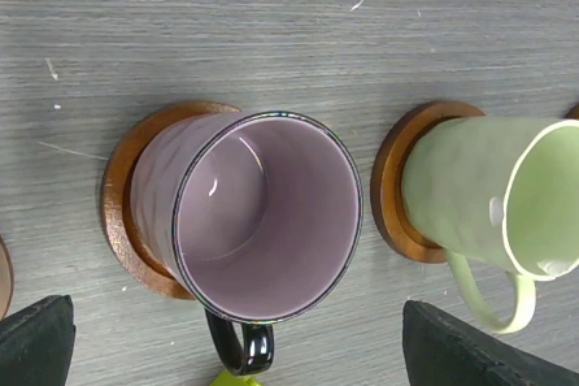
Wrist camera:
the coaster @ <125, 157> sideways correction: 6 centimetres to the left
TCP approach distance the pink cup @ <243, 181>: 14 centimetres
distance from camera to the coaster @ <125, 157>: 29 centimetres
